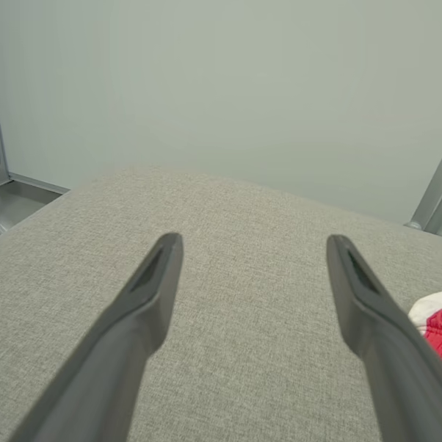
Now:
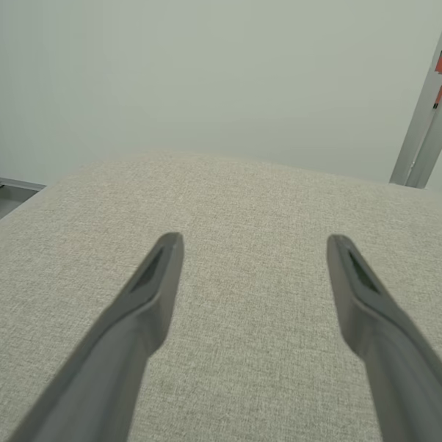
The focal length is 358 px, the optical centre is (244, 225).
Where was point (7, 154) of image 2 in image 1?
[20, 150]
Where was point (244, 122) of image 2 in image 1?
[267, 144]
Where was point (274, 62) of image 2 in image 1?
[304, 87]
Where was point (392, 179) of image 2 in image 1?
[414, 218]
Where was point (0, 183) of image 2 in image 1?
[10, 178]
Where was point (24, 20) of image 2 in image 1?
[52, 18]
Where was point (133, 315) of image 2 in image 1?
on the gripper
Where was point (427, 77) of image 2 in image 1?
out of view
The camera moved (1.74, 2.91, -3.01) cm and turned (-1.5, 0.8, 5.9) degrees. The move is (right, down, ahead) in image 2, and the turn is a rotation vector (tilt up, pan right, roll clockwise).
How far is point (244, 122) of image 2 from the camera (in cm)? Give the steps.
Match in image 1: (267, 144)
Lens distortion: small
Corrected for the turn = (267, 144) rotated by (1.5, -0.8, -5.9) degrees = (253, 132)
Parallax in y = 132 - 122 = 10 px
Pixels from centre = 132 - 225 = -93 px
Depth = (focal length * move down - pixels from centre * move ahead) / parallax = (358 * 2.91 - (-93) * (-3.01)) / 10 = (1041.78 - 279.93) / 10 = 761.85 / 10 = 76.2 cm
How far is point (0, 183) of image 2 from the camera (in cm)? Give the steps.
Match in image 1: (10, 178)
Lens distortion: too large to triangulate
Estimated depth: about 94.1 cm
